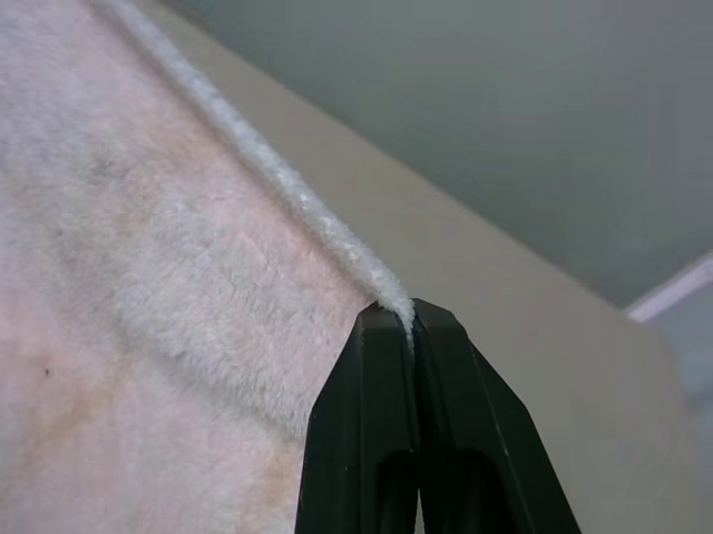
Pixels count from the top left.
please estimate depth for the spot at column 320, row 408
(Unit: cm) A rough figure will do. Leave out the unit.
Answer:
7
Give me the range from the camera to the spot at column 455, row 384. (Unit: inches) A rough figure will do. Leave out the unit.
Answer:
3
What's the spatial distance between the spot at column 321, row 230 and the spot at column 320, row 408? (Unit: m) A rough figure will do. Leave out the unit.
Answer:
0.05
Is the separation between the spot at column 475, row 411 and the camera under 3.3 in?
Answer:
Yep.
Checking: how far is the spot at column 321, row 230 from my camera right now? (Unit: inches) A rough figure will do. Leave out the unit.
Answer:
4
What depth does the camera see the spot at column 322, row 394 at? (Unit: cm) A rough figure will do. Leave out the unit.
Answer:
7
